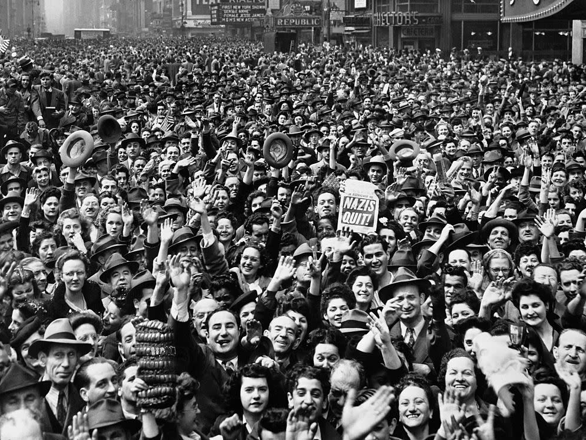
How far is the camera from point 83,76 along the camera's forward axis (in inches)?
1141

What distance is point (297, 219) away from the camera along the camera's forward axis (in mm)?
9781

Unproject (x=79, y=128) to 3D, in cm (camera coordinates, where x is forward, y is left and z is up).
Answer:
(1656, 347, 149)

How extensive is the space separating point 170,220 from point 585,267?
3996 mm

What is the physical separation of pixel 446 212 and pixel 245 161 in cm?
378

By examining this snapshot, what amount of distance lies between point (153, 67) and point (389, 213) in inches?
1048

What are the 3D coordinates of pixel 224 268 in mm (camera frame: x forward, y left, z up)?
(8757, 590, -419)

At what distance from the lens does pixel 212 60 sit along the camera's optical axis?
41342 mm

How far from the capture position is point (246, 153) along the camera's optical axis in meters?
14.2

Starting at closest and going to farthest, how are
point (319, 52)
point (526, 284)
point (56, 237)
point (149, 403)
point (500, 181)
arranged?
point (149, 403) → point (526, 284) → point (56, 237) → point (500, 181) → point (319, 52)

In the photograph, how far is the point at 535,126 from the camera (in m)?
16.9

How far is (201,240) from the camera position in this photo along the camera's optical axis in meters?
8.89

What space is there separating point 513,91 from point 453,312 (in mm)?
20747

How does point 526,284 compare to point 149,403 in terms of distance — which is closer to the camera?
point 149,403

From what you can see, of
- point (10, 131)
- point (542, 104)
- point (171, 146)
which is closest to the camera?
point (171, 146)

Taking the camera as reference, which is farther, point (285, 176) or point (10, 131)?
point (10, 131)

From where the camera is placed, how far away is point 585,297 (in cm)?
722

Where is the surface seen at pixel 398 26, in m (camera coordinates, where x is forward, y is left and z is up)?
(56.53, -5.88, 10.74)

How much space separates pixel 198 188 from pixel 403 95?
13.4 m

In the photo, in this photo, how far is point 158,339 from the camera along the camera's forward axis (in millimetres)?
5531

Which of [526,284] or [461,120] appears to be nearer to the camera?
[526,284]

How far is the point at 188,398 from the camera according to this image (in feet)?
17.8

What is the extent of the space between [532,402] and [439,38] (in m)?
50.5
